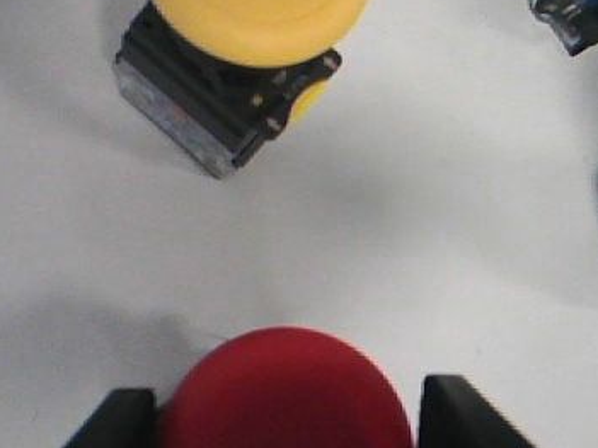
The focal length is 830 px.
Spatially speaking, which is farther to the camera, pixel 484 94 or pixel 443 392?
pixel 484 94

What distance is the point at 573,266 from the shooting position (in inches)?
8.71

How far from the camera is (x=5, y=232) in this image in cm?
19.5

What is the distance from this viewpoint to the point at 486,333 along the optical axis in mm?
214

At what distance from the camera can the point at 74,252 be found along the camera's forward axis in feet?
0.648

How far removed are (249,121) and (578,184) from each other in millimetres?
103

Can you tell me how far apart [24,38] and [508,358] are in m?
0.144

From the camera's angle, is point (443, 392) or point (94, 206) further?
point (94, 206)

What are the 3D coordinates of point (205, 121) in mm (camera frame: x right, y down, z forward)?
(-20, -22, 176)

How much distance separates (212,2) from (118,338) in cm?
9.3

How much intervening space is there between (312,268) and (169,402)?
94mm

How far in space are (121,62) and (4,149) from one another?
0.039m

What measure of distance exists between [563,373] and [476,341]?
0.025m

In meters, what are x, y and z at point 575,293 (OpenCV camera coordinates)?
(0.073, 0.018, 0.220)

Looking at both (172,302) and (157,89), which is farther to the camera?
(172,302)

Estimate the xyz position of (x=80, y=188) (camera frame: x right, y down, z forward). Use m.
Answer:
(-0.052, -0.009, 0.200)

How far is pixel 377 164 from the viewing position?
21.6 centimetres

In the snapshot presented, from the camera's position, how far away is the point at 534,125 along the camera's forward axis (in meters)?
0.226

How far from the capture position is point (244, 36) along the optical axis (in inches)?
5.21

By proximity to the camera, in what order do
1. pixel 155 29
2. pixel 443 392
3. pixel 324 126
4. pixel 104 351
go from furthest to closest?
pixel 324 126 > pixel 104 351 > pixel 155 29 > pixel 443 392

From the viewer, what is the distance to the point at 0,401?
18.9cm

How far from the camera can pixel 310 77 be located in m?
0.170

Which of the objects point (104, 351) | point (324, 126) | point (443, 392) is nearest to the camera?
point (443, 392)
